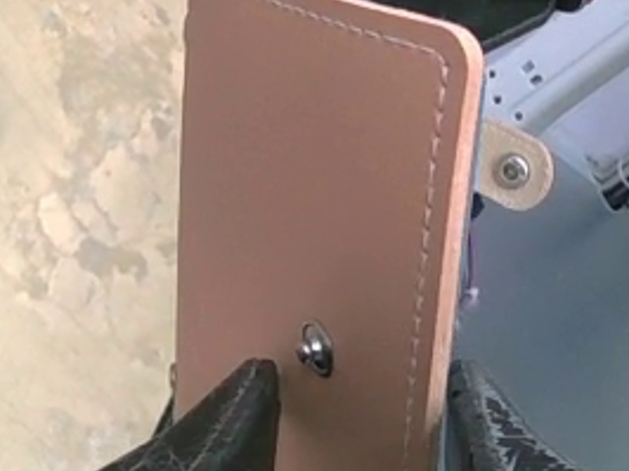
depth separation the point at (270, 434) to the point at (242, 221) (cm): 3.9
the point at (79, 185) depth estimate (cm): 63.7
estimated depth of the point at (398, 330) (cm): 13.5
the point at (611, 39) z distance from camera (cm): 56.6
